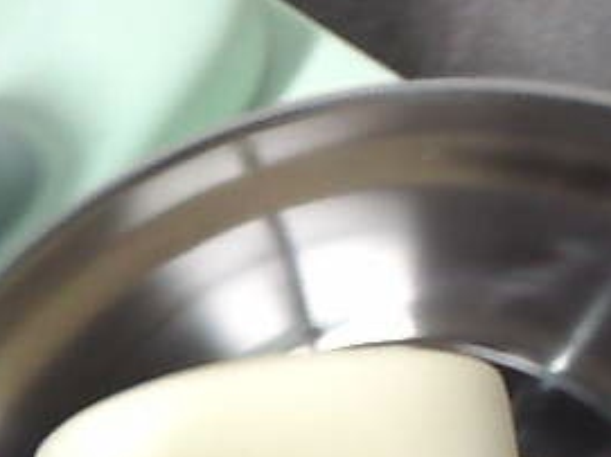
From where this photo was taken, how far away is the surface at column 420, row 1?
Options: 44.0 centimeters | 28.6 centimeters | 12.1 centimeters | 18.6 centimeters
28.6 centimeters
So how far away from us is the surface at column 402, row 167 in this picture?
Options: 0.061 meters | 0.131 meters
0.131 meters
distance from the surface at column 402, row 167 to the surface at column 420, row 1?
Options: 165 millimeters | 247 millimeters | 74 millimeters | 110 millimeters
165 millimeters
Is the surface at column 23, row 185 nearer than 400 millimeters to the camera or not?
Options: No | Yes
Yes
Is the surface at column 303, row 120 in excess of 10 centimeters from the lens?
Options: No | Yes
Yes
